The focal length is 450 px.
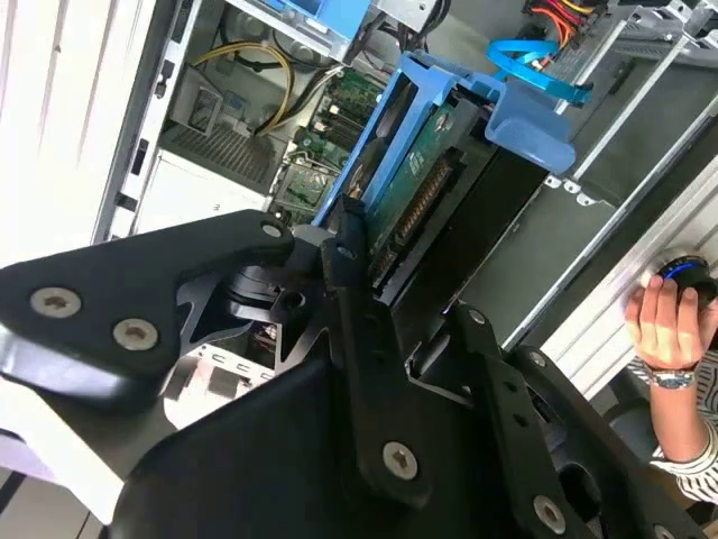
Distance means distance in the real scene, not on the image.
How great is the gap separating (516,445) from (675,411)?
715 millimetres

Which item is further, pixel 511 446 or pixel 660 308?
pixel 660 308

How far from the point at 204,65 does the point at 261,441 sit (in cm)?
42.6

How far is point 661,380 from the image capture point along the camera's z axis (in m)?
0.584

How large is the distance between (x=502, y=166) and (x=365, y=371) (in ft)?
0.201

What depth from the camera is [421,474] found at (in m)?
0.063

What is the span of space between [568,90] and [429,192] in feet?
0.668

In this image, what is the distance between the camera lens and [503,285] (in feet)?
1.482

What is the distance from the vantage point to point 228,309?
0.107 meters

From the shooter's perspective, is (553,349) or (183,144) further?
(553,349)

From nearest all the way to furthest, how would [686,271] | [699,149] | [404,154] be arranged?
[404,154], [699,149], [686,271]

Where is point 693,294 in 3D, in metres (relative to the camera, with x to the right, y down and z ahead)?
(0.382, 0.031, 0.499)

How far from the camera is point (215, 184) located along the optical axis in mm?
317

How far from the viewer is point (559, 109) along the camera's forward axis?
311mm

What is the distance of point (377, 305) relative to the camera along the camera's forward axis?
96mm

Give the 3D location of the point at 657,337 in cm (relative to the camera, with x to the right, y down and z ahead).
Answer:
(36.3, 8.4, 53.1)

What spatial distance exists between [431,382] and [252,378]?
0.984 ft

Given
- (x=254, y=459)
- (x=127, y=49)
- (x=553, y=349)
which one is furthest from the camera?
(x=553, y=349)

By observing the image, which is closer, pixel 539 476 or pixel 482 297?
pixel 539 476

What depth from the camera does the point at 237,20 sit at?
1.304 feet

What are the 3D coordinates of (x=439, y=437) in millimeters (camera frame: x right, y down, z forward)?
(15, 30, 80)

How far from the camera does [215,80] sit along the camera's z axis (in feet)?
1.383

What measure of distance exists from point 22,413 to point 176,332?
2.4 centimetres
